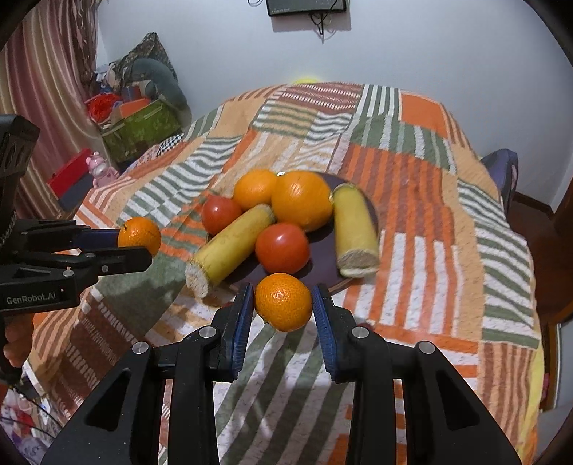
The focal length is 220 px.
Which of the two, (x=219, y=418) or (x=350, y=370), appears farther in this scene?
(x=219, y=418)

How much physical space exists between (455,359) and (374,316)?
0.301 ft

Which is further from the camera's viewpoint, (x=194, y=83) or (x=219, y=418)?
(x=194, y=83)

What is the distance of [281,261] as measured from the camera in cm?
19.1

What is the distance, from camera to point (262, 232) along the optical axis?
0.206 meters

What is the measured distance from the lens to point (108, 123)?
3.400 feet

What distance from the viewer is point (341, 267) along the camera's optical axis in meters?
0.182

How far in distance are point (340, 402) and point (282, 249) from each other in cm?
13.2

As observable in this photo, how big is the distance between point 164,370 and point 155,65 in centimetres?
169.5

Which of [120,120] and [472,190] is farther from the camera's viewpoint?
[120,120]

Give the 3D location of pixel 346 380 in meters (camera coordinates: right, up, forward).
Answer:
(0.021, -0.052, 0.065)

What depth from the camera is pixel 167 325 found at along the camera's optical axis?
185 mm

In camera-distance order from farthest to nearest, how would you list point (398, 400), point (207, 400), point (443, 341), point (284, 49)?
point (284, 49) > point (443, 341) > point (398, 400) > point (207, 400)

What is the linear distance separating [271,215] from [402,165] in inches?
9.12

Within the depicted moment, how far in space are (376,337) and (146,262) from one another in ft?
0.488

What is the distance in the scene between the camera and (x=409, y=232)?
8.90 inches

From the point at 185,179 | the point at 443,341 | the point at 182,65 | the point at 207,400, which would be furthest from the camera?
the point at 182,65

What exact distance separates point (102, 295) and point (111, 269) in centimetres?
15.0

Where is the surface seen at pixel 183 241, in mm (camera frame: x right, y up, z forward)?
(-131, -11, 266)

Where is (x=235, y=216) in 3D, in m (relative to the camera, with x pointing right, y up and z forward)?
(-0.055, 0.017, 0.238)

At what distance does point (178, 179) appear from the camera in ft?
1.272

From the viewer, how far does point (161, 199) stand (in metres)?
0.344

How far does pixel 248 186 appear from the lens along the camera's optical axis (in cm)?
25.4
